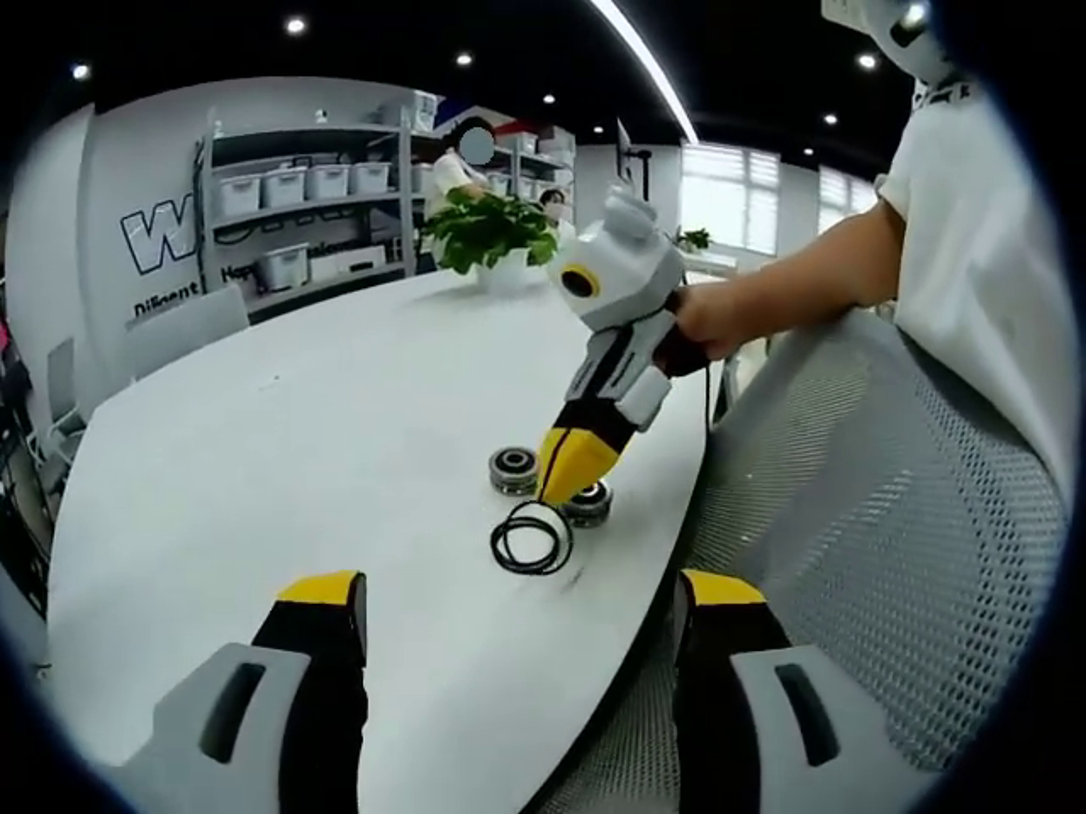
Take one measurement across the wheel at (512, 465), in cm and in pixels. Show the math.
Actual span ~ 4.0 cm
Edges: (512, 446), (512, 496)
Apparent span = 496 - 446 = 50 px
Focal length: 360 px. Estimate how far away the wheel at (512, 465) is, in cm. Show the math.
Depth = focal length * actual span / apparent span = 360 * 4.0 / 50 = 28.8 cm
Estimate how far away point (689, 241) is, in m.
3.92
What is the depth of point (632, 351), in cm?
20.9
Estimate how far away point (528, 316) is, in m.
0.74
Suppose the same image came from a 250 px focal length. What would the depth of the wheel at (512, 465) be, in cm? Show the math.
Depth = focal length * actual span / apparent span = 250 * 4.0 / 50 = 20.0 cm
